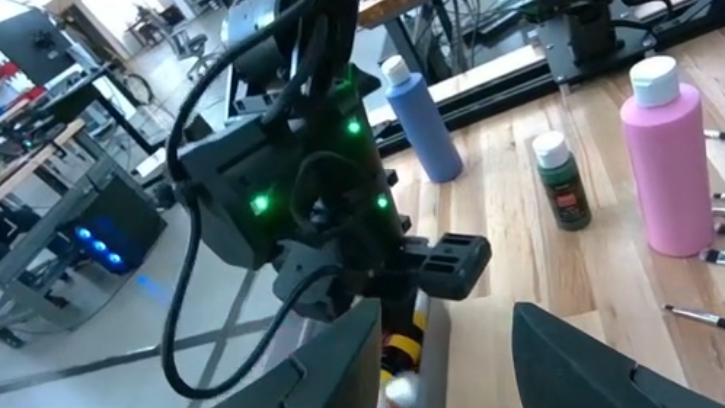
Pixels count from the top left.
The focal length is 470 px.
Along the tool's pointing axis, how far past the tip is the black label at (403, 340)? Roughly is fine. 23 cm
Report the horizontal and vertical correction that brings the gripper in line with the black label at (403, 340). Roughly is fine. 1 cm left, 14 cm down
